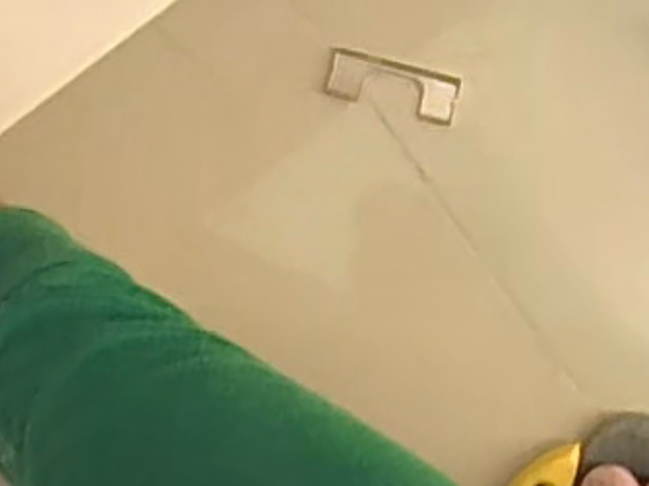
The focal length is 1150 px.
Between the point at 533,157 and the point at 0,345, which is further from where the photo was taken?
the point at 533,157

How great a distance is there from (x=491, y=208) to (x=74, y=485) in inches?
12.01

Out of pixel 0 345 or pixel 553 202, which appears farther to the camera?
pixel 553 202

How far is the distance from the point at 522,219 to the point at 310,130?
0.113 meters

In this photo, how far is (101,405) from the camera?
1.051ft

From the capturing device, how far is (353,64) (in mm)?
565

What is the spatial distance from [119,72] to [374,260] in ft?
0.518

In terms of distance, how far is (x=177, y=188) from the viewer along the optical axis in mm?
581

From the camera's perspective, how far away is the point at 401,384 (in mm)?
584

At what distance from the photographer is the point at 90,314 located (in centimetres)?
34.5

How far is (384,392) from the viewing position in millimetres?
586

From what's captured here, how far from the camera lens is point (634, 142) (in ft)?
1.811

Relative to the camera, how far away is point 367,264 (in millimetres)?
582

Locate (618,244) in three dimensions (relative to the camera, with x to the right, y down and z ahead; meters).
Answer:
(0.142, 0.001, 0.558)

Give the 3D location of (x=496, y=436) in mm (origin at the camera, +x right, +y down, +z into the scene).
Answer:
(86, 96, 576)

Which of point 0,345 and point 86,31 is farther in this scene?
point 86,31

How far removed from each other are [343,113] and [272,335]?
119 mm

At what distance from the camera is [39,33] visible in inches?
21.77

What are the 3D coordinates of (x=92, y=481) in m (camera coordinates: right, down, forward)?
(-0.062, 0.063, 0.309)

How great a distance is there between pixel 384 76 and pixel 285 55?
5.0 centimetres

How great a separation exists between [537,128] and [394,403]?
0.155 metres
